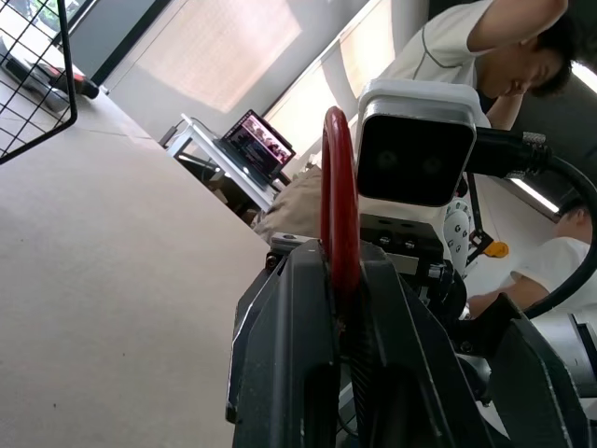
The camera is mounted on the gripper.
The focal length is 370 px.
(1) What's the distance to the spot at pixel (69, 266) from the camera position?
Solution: approximately 234 mm
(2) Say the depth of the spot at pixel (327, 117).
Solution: approximately 88 mm
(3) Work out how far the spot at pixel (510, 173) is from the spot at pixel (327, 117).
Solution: approximately 96 mm
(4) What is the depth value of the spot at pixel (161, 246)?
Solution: approximately 343 mm
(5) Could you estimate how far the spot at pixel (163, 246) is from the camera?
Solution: approximately 346 mm
